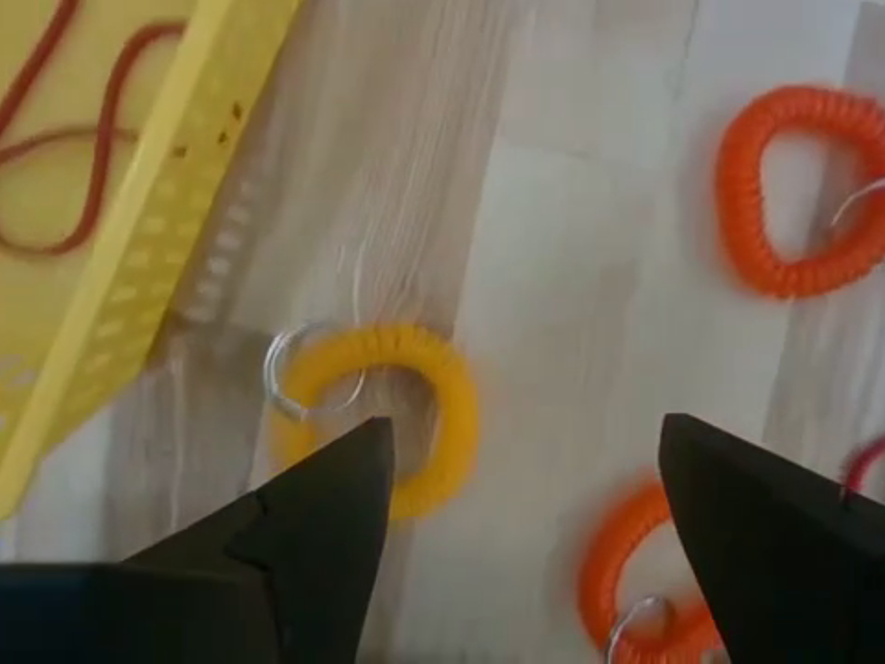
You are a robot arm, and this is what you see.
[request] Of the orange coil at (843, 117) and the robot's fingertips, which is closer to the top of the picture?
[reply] The orange coil at (843, 117)
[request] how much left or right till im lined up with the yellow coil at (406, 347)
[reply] 3 cm to the left
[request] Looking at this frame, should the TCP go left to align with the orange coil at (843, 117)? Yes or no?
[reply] No
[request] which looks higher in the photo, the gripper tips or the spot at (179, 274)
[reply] The spot at (179, 274)
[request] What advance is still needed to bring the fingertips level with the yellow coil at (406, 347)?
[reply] ~4 cm
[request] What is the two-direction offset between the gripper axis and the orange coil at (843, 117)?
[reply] 8 cm to the right; 6 cm up
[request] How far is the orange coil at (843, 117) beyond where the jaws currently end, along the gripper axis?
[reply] ~7 cm
